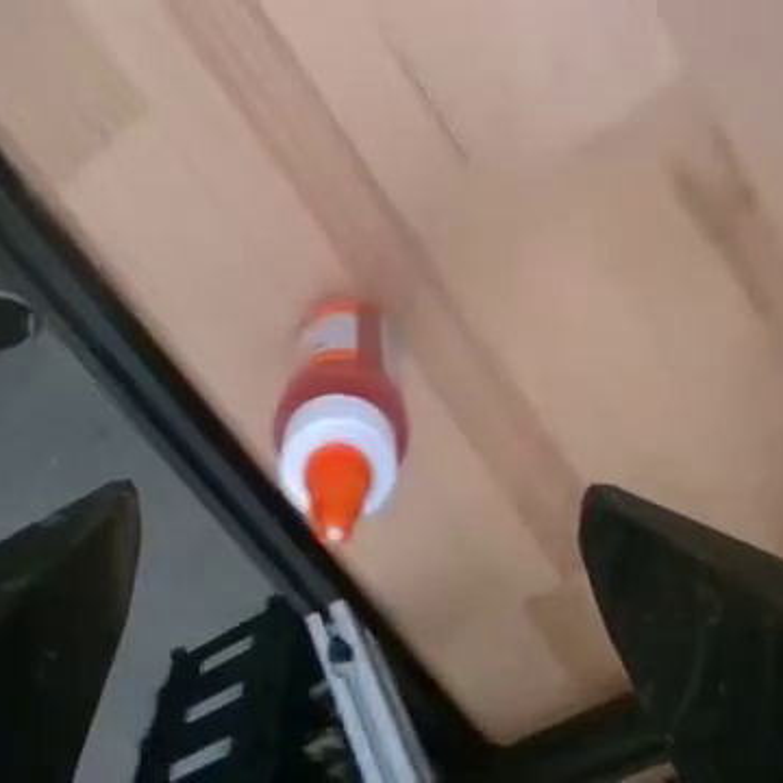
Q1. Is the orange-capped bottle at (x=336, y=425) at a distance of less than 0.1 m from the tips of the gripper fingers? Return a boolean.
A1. true

